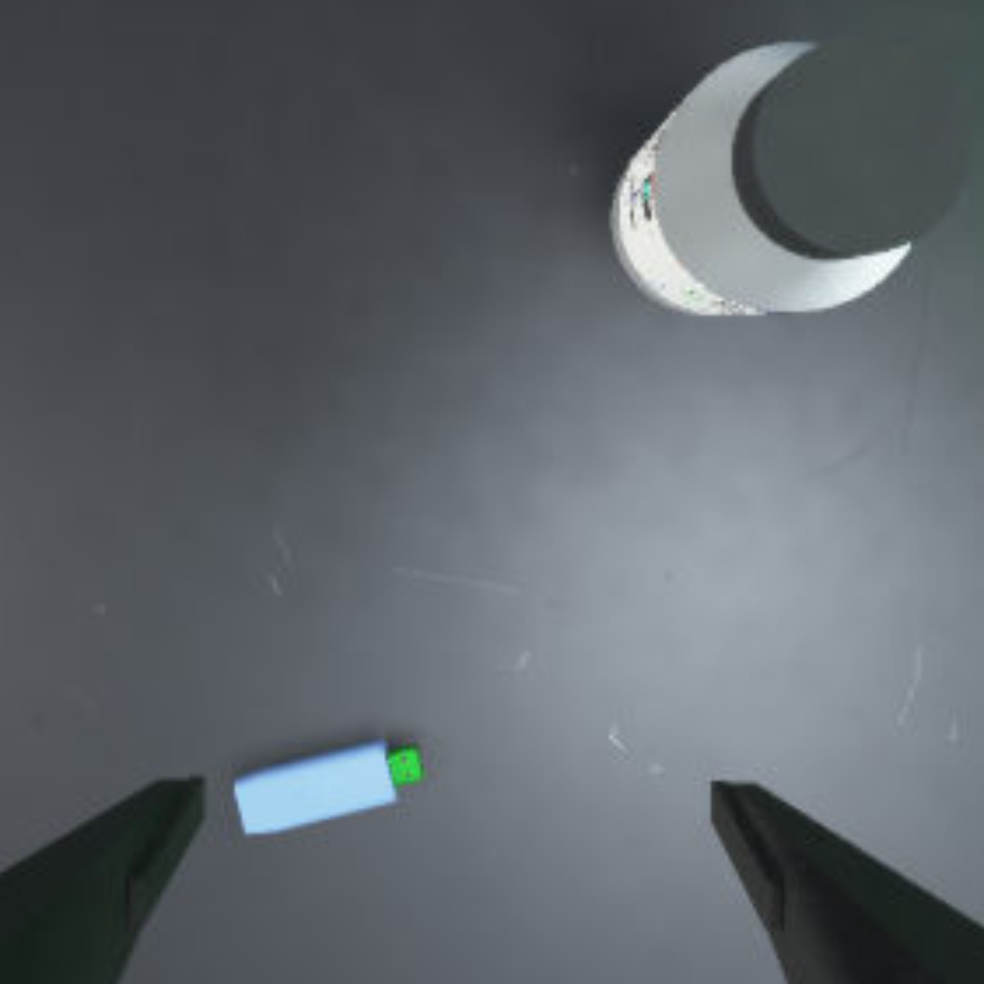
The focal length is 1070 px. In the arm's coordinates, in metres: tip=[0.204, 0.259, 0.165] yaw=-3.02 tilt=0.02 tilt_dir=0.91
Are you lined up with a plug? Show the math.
Plug: pixel (323, 786)
Going straight down, the gripper lands at: (471, 586)
Gap right in the picture ≈ -0.033 m
Gap up in the picture ≈ -0.044 m
Picture right, in the arm's axes = (cos(yaw), sin(yaw)) = (cos(-3.02), sin(-3.02)) = (-0.993, -0.121)
Picture up, in the arm's axes = (-sin(yaw), cos(yaw)) = (0.121, -0.993)
Move = gap right × picture right + gap up × picture up = -0.033 × (-0.993, -0.121) + (-0.044) × (0.121, -0.993) = (0.027, 0.048) m
New position = tip + move = (0.204, 0.259) + (0.027, 0.048) = (0.231, 0.307) m
Distance to move = √(0.027² + 0.048²) = 0.055 m
Lined up (within 0.02 m)? 0.055 ≥ 0.02, so no
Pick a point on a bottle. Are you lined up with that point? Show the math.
Bottle: pixel (793, 176)
Going straight down, the gripper lands at: (471, 586)
Gap right in the picture ≈ 0.044 m
Gap up in the picture ≈ 0.082 m
Picture right, in the arm's axes = (cos(yaw), sin(yaw)) = (cos(-3.02), sin(-3.02)) = (-0.993, -0.121)
Picture up, in the arm's axes = (-sin(yaw), cos(yaw)) = (0.121, -0.993)
Move = gap right × picture right + gap up × picture up = 0.044 × (-0.993, -0.121) + 0.082 × (0.121, -0.993) = (-0.034, -0.087) m
New position = tip + move = (0.204, 0.259) + (-0.034, -0.087) = (0.170, 0.172) m
Distance to move = √((-0.034)² + (-0.087)²) = 0.093 m
Lined up (within 0.02 m)? 0.093 ≥ 0.02, so no
